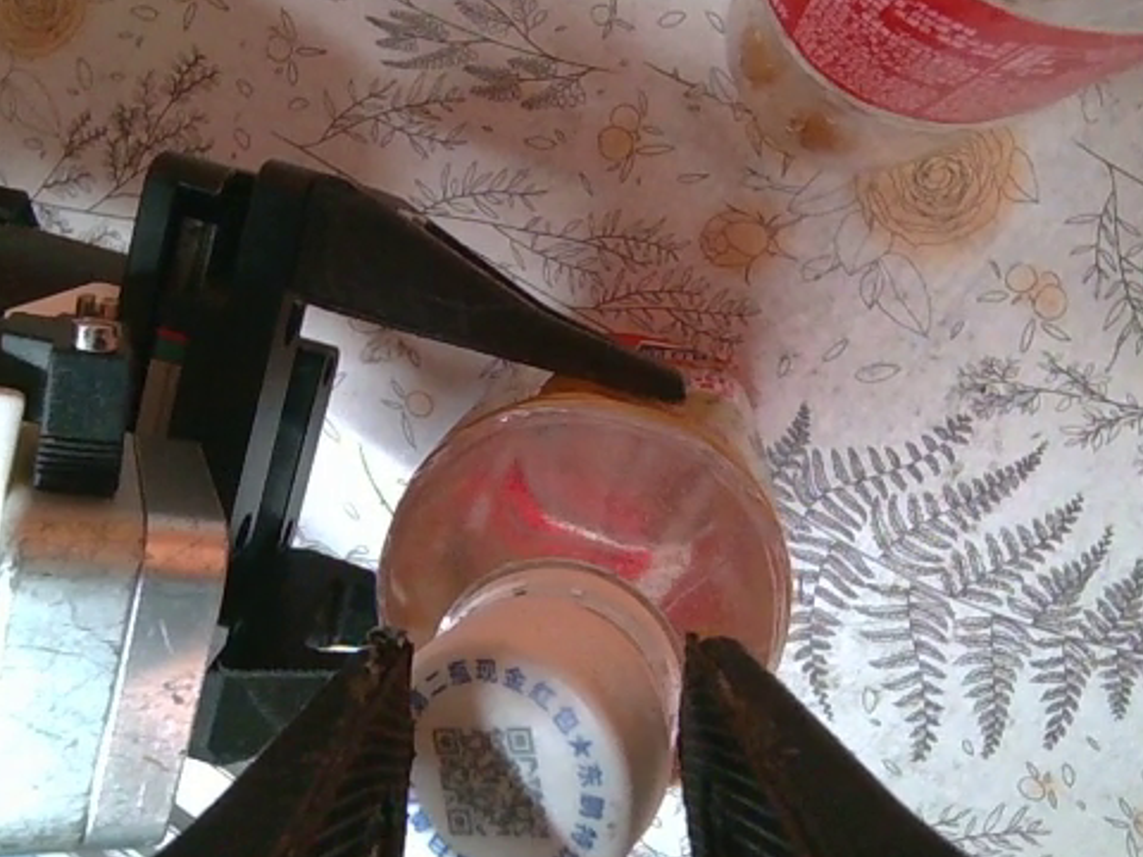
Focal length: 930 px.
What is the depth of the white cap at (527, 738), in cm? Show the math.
True size ~ 2.7 cm
Endpoints: (416, 736), (673, 741)
Size in the image = sqrt((673 - 416)**2 + (741 - 736)**2) = 257 px
Distance from the camera = focal length * true size / size in the image = 930 * 2.7 / 257 = 9.8 cm
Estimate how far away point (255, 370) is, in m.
0.164
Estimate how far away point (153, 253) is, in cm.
16.3
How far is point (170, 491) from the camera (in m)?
0.112
